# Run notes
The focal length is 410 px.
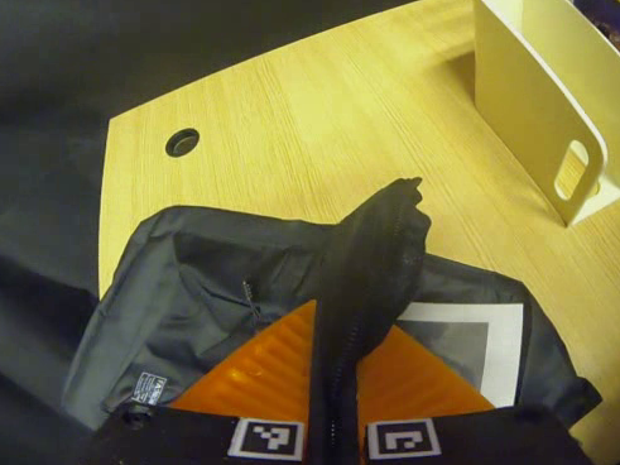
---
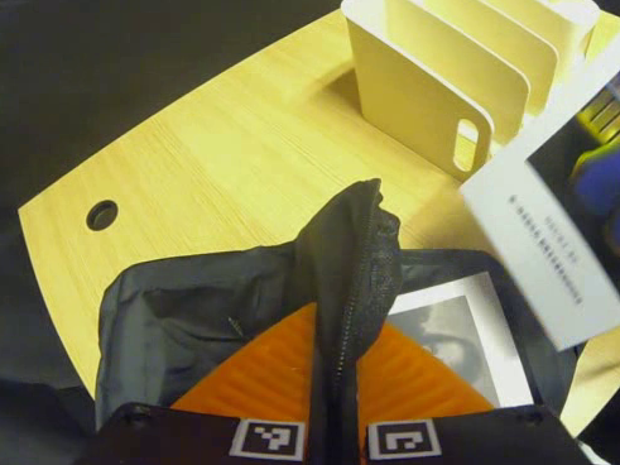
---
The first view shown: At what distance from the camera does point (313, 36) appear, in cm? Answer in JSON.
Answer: {"answer_cm": 59.7}
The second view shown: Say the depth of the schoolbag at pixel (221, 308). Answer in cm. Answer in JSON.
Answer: {"answer_cm": 35.9}
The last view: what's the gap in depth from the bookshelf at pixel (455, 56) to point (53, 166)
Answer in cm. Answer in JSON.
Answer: {"answer_cm": 15.0}
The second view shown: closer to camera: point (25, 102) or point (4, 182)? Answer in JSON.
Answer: {"answer": "point (25, 102)"}
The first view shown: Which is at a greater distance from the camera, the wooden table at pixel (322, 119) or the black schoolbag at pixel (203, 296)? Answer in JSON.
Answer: {"answer": "wooden table"}
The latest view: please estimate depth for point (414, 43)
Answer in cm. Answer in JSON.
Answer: {"answer_cm": 45.2}
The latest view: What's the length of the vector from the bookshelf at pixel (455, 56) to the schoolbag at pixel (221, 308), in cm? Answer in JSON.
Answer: {"answer_cm": 40.8}
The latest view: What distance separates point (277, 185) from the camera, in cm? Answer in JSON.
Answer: {"answer_cm": 51.6}
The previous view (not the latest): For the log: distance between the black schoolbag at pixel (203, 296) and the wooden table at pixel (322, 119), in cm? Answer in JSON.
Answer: {"answer_cm": 31.0}
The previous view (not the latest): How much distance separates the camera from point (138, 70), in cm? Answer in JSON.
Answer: {"answer_cm": 55.0}
